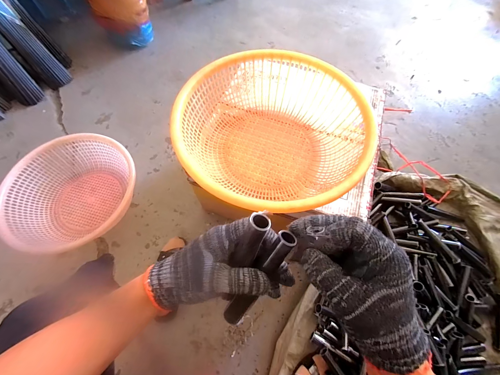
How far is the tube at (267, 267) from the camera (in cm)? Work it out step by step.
Edge pixels: (291, 232), (227, 322)
True span ≈ 12.0 cm
Span in pixels = sqrt((291 - 227)^2 + (322 - 232)^2) = 110 px
Focal length ≈ 220 px
Distance from the camera = focal length * true span / span in pixels = 220 * 12.0 / 110 = 24.0 cm
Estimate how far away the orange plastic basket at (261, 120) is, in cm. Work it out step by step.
Edge pixels: (170, 131), (378, 131)
True span ≈ 47.8 cm
Span in pixels = 378 - 170 = 208 px
Distance from the camera = focal length * true span / span in pixels = 220 * 47.8 / 208 = 50.6 cm
